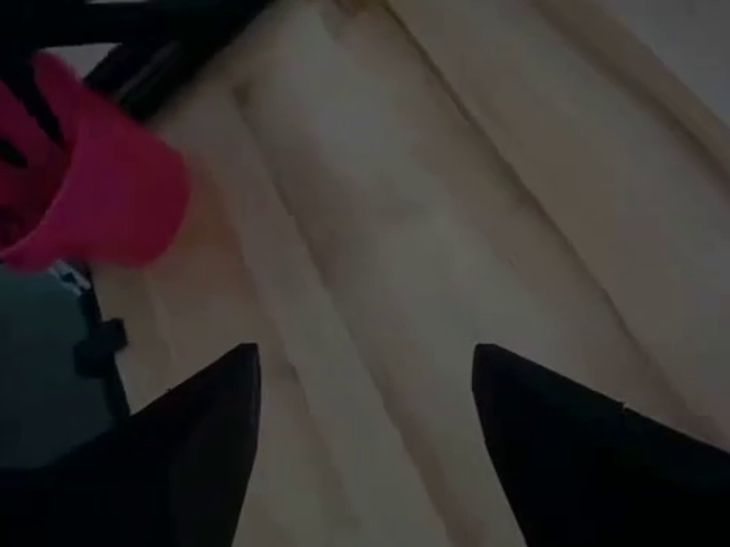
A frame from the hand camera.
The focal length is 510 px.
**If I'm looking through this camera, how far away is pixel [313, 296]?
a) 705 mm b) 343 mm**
b

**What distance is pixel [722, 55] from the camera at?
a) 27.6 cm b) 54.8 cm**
a

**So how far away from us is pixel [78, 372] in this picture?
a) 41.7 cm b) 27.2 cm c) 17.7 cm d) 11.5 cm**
a

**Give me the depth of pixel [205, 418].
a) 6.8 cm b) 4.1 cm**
a

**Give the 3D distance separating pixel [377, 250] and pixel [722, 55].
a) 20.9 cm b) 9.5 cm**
a

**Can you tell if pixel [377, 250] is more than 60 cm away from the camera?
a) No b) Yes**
a

